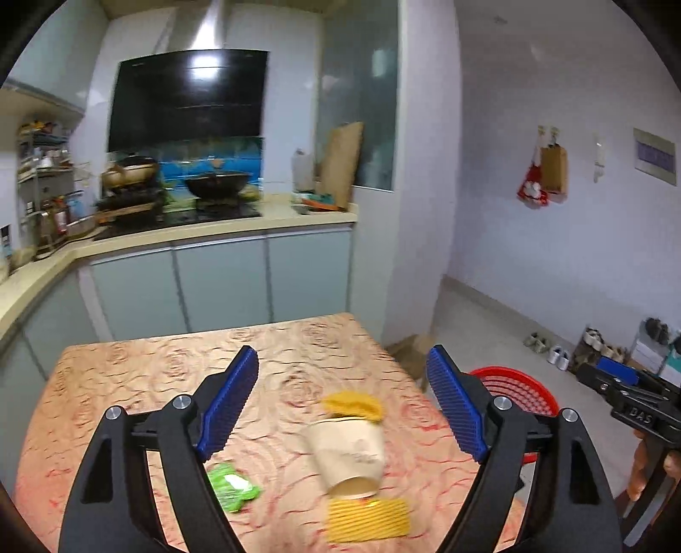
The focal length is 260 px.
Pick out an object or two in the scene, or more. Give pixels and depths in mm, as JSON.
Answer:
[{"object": "toppled tan paper cup", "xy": [347, 453], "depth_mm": 220}, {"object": "table", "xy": [127, 374], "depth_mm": 305}, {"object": "crinkled green packet", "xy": [232, 486], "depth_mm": 188}]

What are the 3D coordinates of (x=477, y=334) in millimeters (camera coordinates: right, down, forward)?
(979, 367, 1659)

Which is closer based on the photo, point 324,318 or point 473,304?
point 324,318

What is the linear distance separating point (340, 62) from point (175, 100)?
857 mm

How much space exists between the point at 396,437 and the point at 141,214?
1.149 m

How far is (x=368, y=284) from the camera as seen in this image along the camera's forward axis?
43.66 inches

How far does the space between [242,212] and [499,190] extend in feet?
6.199

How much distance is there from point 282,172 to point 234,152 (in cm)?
31.0

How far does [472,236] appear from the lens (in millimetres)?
2092

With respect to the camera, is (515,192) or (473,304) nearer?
(515,192)

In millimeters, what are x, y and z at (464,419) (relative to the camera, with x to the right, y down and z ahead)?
(41, 44, 70)

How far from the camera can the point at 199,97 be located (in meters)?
0.920

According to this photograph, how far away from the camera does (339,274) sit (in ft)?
3.902

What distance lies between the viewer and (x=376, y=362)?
409 mm

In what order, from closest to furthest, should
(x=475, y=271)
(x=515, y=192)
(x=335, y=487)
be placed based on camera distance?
1. (x=335, y=487)
2. (x=515, y=192)
3. (x=475, y=271)

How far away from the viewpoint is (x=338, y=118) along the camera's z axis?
1.127m

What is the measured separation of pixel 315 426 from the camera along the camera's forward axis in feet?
0.832

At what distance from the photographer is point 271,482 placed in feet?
0.694
